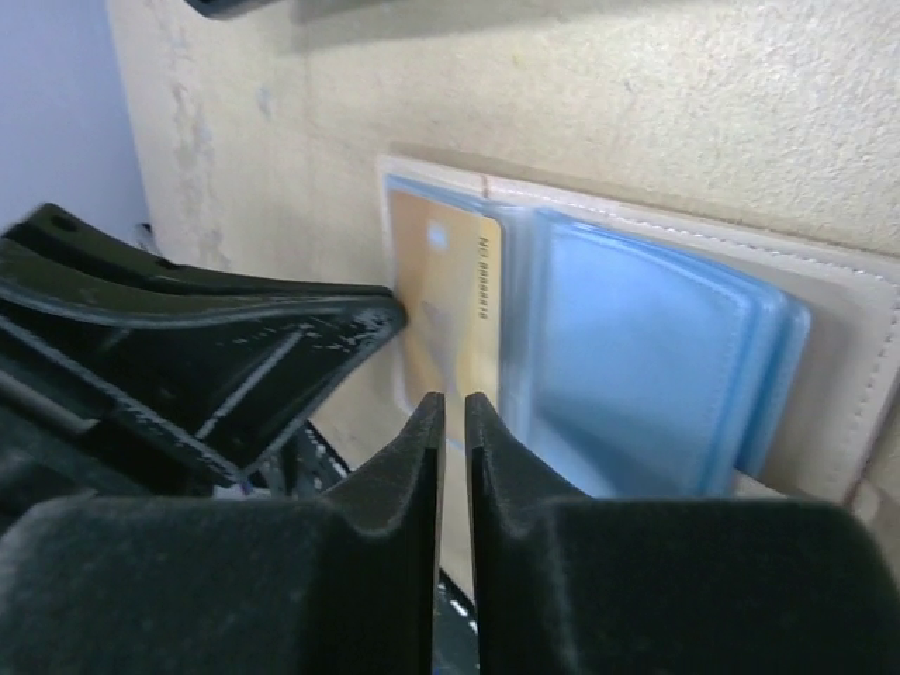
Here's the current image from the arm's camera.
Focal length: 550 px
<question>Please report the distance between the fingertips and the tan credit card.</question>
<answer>roughly 53 mm</answer>
